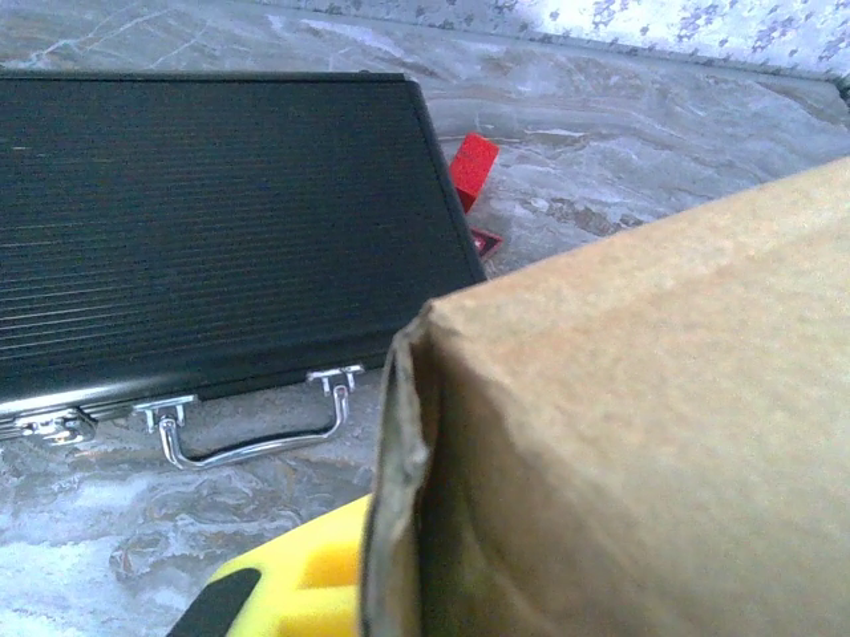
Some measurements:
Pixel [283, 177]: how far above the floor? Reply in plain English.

Relative to the floor, the height of pixel [283, 177] is 6.5 centimetres.

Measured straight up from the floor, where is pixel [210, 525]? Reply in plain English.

Measured up from the floor, pixel [210, 525] is at 0.0 centimetres.

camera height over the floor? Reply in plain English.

The camera is 33.4 centimetres above the floor.

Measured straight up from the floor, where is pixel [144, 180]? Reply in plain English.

Measured up from the floor, pixel [144, 180] is at 6.6 centimetres.

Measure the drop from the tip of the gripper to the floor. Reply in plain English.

The tool tip's height over the floor is 23.9 centimetres.

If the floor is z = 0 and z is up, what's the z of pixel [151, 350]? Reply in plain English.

Pixel [151, 350] is 6.3 centimetres above the floor.

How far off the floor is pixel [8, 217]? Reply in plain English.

Measured up from the floor, pixel [8, 217] is at 6.6 centimetres.

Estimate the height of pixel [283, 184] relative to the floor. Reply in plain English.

Measured up from the floor, pixel [283, 184] is at 6.5 centimetres.

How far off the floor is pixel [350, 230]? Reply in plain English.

Measured up from the floor, pixel [350, 230] is at 6.5 centimetres.

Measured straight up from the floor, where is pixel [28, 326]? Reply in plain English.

Measured up from the floor, pixel [28, 326] is at 6.5 centimetres.

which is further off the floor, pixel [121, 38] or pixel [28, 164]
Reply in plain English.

Of pixel [121, 38] and pixel [28, 164], pixel [28, 164] is higher.

